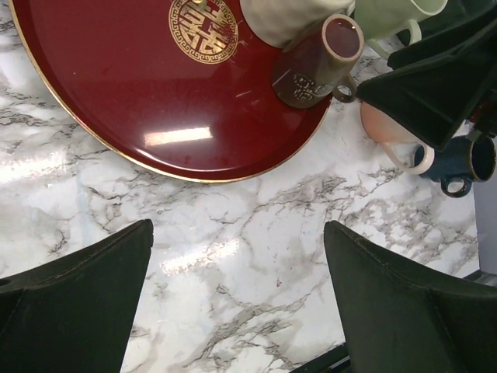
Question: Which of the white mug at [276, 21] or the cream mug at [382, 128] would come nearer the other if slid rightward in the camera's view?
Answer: The white mug

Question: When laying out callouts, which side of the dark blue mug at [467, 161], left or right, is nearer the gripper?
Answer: Left

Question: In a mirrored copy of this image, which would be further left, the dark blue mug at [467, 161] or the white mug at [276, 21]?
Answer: The dark blue mug

